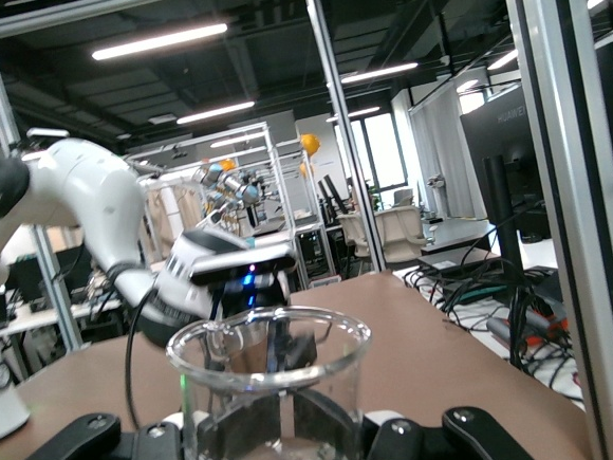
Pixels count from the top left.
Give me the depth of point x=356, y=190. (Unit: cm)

approximately 149.4 centimetres

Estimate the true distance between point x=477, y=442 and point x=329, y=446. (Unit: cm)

approximately 3.5 centimetres

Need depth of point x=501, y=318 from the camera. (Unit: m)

approximately 0.759 metres

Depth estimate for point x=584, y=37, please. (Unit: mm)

approximately 302 millimetres

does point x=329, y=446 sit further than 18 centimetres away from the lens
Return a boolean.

false

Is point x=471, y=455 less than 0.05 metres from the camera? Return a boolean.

false

